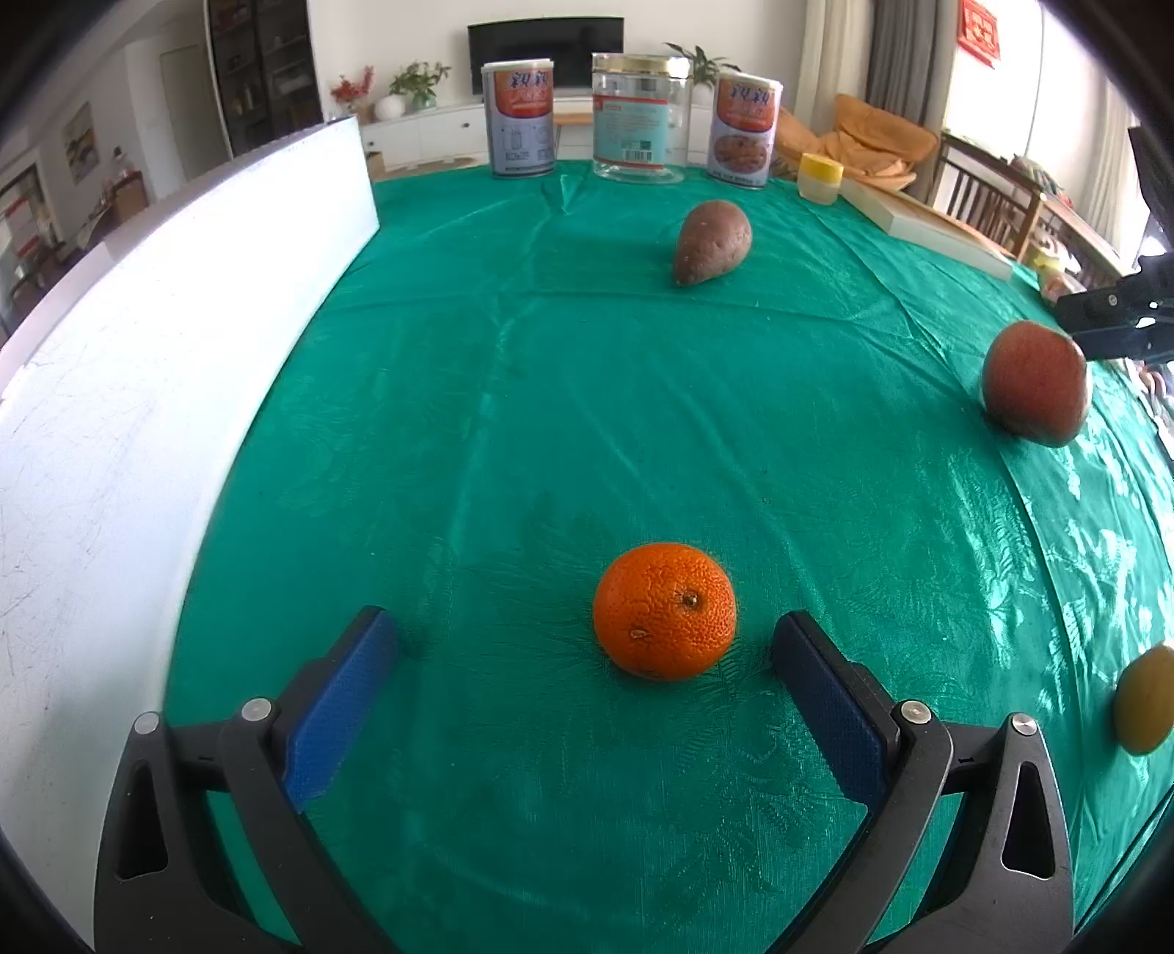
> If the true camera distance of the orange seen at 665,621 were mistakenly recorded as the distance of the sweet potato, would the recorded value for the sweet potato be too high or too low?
too low
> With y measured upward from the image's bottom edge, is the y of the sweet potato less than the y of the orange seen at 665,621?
no
